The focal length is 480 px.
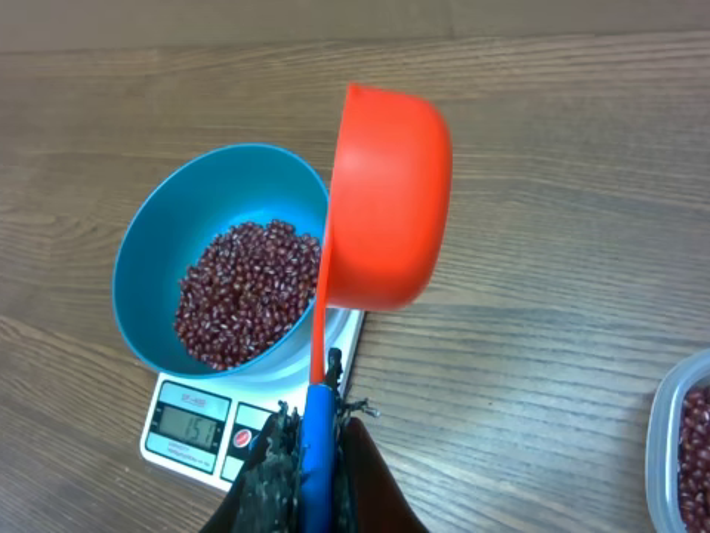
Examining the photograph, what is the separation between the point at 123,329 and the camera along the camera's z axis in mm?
311

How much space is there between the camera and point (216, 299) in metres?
0.348

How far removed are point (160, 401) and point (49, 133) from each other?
0.437 meters

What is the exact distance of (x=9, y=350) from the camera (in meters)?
0.474

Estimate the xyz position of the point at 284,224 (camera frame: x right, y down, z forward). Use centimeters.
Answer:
(-5.6, -3.3, 37.8)

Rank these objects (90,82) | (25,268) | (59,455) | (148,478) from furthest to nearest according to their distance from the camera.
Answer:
(90,82), (25,268), (59,455), (148,478)

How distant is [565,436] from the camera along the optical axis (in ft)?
1.011

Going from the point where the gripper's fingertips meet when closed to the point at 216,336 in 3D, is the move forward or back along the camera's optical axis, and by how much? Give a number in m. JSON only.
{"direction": "forward", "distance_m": 0.240}

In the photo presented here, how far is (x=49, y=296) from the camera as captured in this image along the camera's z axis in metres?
0.486

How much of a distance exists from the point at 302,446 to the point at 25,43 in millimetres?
865

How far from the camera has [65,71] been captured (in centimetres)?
65.3

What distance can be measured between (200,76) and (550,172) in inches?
16.07

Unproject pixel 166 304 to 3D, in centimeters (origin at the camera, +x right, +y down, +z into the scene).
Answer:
(-14.5, 2.9, 36.1)

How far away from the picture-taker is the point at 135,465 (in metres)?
0.383

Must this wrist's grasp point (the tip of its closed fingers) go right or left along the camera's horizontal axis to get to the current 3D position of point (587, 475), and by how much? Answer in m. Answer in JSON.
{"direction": "right", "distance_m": 0.146}

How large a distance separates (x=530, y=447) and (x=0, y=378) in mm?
492

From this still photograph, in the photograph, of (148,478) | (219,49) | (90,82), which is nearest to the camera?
(148,478)

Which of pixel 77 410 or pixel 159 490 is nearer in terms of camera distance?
pixel 159 490

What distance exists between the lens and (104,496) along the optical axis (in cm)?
38.0

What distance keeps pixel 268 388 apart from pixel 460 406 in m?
0.137

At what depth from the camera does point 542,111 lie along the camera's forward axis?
0.407 m

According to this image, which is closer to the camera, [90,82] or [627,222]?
[627,222]

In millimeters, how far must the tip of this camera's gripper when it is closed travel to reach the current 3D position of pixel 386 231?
48

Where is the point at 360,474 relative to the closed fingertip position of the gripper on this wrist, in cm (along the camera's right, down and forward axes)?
(0.6, -0.5, -2.7)

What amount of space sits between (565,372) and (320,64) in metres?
0.381

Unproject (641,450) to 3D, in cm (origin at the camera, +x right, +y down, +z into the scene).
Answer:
(17.1, 11.0, 29.4)

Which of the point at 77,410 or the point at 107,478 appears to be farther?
the point at 77,410
